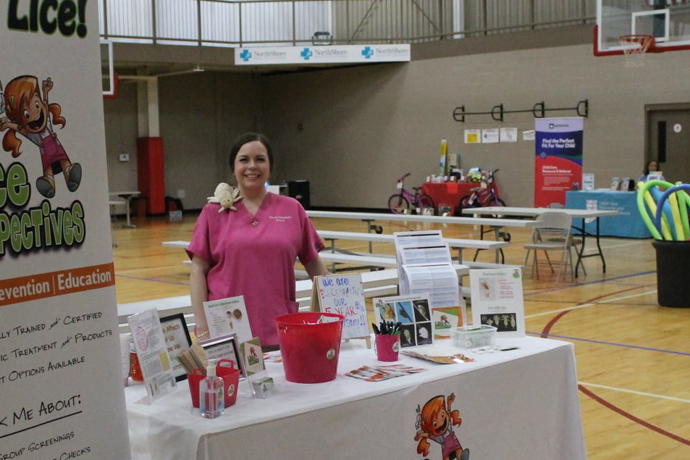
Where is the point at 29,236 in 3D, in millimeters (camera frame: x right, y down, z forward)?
(-824, 16, 2523)

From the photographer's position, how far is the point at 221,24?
21.3 meters

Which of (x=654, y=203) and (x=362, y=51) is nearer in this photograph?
(x=654, y=203)

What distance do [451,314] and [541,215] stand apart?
7.30 m

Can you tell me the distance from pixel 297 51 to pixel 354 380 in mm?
16925

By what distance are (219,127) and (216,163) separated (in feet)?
2.83

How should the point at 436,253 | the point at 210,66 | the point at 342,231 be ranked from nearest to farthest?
the point at 436,253, the point at 342,231, the point at 210,66

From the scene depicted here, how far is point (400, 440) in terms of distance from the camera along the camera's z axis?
323 centimetres

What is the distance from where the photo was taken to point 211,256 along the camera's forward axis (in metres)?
3.70

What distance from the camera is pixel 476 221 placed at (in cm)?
1107

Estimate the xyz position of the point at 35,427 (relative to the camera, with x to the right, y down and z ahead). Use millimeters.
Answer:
(-818, 521, 2524)

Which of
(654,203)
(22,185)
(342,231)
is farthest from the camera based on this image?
(342,231)

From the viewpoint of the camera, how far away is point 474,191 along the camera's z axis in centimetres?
1857

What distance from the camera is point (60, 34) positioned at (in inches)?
104

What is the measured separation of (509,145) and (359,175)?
4355 mm

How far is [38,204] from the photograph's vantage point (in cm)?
255

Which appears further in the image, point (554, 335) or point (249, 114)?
point (249, 114)

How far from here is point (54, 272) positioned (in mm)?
2600

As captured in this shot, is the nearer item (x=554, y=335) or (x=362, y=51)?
(x=554, y=335)

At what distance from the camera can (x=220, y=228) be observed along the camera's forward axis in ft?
12.0

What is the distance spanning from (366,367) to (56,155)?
1395 mm

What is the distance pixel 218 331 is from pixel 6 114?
1093 millimetres

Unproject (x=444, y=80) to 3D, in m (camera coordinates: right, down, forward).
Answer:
(1.95, -2.92, 19.73)
